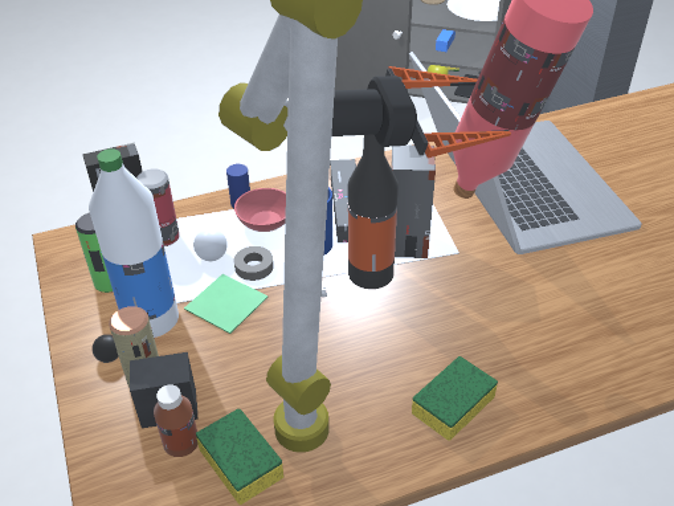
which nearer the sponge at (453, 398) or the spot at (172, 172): The sponge at (453, 398)
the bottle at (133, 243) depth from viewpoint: 3.5 feet
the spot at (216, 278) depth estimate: 4.3 feet
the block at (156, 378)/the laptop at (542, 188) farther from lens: The laptop
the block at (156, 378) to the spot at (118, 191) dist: 0.8 feet
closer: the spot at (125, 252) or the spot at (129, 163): The spot at (125, 252)
